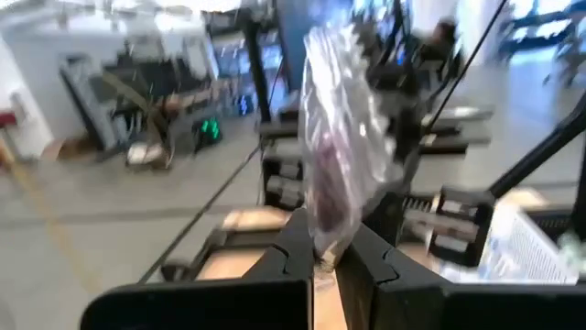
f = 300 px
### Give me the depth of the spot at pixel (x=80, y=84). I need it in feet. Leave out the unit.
15.0

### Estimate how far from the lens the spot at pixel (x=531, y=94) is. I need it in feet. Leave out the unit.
13.4

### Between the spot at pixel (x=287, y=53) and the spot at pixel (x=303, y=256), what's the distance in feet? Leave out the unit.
2.9

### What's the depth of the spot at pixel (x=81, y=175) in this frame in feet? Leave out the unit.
15.5

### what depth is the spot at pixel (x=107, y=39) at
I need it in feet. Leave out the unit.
16.0

